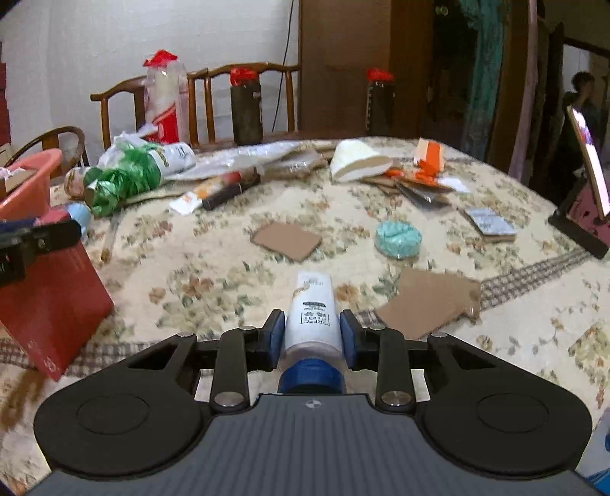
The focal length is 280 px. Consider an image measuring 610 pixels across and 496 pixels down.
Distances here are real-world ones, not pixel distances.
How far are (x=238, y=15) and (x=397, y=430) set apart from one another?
1661mm

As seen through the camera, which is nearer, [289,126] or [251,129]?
[251,129]

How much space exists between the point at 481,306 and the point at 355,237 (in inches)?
5.45

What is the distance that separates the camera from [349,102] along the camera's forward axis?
1.027 m

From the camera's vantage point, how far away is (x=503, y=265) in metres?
0.246

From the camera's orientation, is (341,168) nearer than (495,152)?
Yes

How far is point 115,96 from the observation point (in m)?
1.039

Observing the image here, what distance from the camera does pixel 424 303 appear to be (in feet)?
0.661

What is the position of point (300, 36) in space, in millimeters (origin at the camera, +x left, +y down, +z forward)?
(77, -1164, 1266)

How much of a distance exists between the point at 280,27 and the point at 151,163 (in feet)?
4.464

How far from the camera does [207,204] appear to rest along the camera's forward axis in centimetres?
33.0

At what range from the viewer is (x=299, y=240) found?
0.274m

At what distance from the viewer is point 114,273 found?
0.229 m

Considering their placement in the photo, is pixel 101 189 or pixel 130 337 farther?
pixel 101 189

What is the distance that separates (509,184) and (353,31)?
83.7 cm

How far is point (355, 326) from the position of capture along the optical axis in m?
0.109

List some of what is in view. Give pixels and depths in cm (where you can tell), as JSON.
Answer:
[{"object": "paper cup", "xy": [358, 160], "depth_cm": 38.5}, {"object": "white tube", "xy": [313, 316], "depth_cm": 12.3}, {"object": "stand", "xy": [587, 179]}, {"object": "blue cap", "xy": [311, 375], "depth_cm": 9.5}, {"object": "green plastic bag", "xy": [122, 179], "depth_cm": 32.8}]

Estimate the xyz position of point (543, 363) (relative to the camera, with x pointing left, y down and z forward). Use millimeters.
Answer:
(-171, 87, 149)
